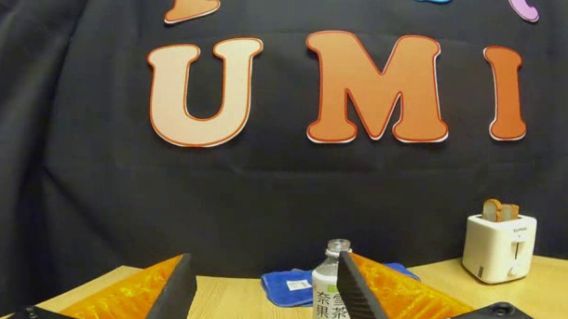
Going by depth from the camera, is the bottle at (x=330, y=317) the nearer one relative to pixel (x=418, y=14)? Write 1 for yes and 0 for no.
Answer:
1
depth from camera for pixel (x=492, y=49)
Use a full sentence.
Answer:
Pixel (x=492, y=49) has a depth from the camera of 26.7in.
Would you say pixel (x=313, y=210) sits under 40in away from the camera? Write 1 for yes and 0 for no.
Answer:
1
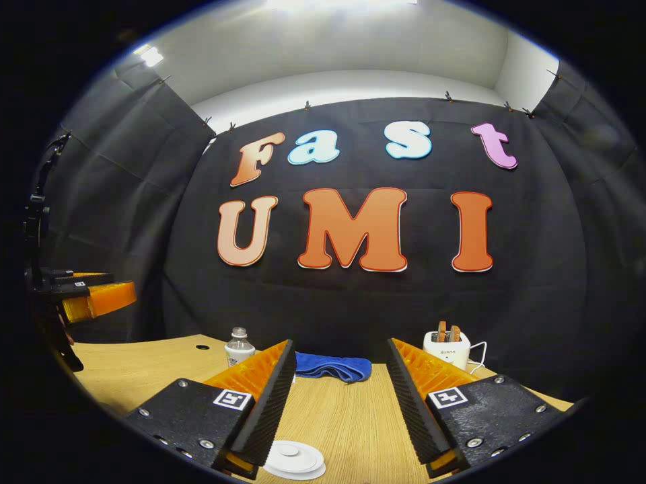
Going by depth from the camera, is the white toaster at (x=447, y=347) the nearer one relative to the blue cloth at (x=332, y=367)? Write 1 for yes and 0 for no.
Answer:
1
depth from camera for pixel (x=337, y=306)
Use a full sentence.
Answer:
Pixel (x=337, y=306) has a depth from the camera of 26.5in.
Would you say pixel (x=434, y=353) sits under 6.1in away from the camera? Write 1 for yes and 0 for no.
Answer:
0
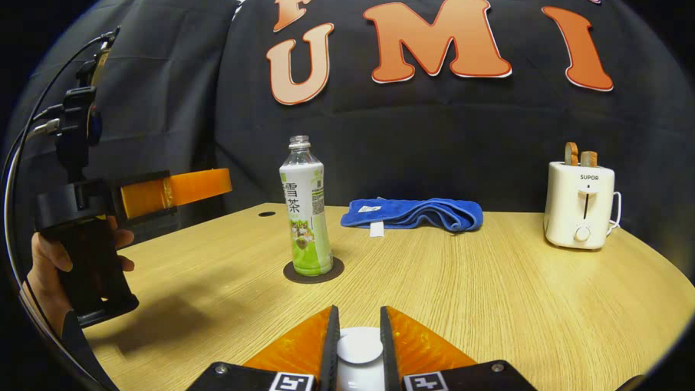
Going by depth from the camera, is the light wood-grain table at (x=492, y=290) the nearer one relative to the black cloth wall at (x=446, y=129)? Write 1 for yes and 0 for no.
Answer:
1
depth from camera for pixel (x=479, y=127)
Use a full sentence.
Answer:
Pixel (x=479, y=127) has a depth from the camera of 19.9in.
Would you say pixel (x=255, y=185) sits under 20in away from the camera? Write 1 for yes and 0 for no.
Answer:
0
